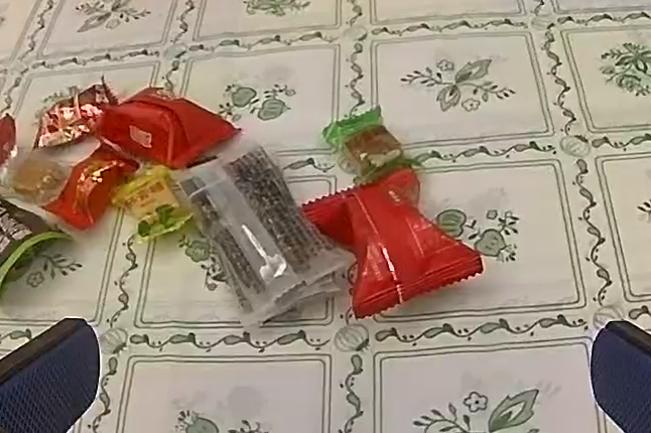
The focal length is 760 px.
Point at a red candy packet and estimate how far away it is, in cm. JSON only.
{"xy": [87, 193], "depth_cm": 33.3}
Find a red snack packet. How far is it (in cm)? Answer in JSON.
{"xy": [406, 257], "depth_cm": 27.7}
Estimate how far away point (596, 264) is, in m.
0.295
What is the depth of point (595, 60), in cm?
37.0
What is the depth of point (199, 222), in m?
0.316
